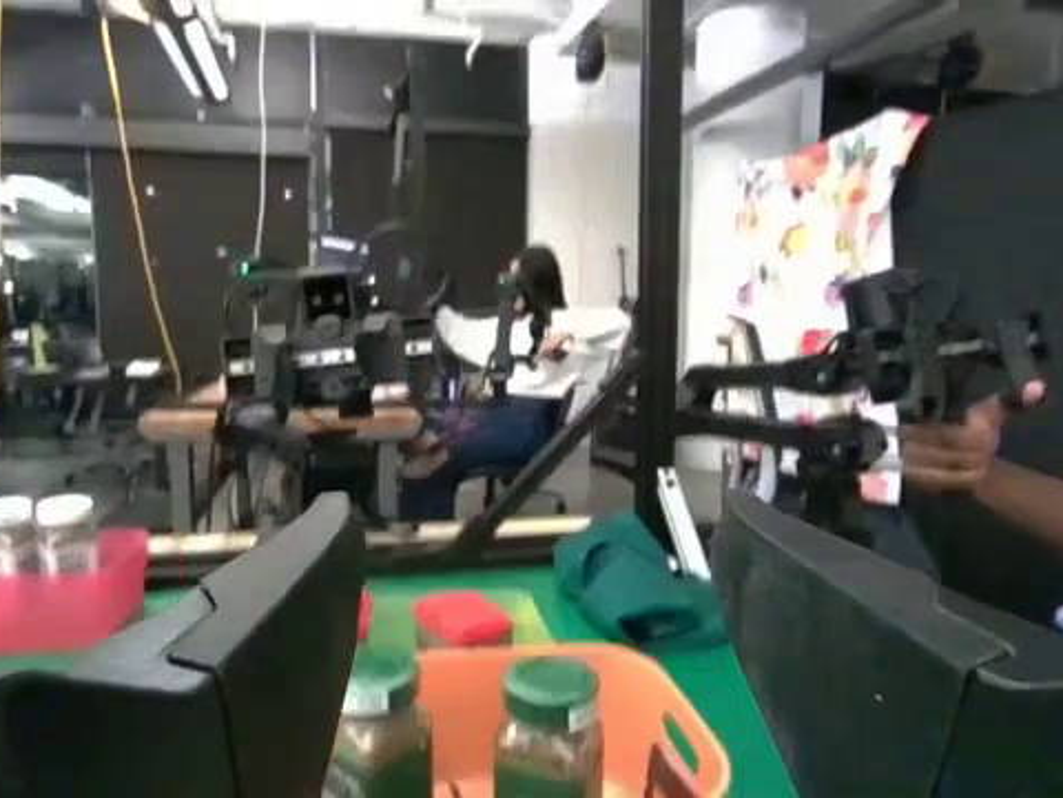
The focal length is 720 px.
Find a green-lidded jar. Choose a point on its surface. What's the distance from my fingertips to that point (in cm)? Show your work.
Where the fingertips would meet: at (535, 531), depth ≈ 11.0 cm
Green-lidded jar: at (548, 739), depth ≈ 33.6 cm
Ahead = object depth - fingertip depth = 33.6 - 11.0 = 22.6 cm
Right of the fingertips ≈ 2.7 cm
Down from the fingertips ≈ 13.8 cm
Distance = √(ahead² + right² + down²) = √(22.6² + 2.7² + 13.8²) = 26.6 cm
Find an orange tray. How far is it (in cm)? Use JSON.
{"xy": [667, 756], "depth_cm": 23.6}
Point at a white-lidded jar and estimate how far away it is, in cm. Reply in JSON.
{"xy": [67, 528], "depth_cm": 68.7}
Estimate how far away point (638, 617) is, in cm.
65.6
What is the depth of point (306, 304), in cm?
63.3
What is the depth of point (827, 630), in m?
0.075
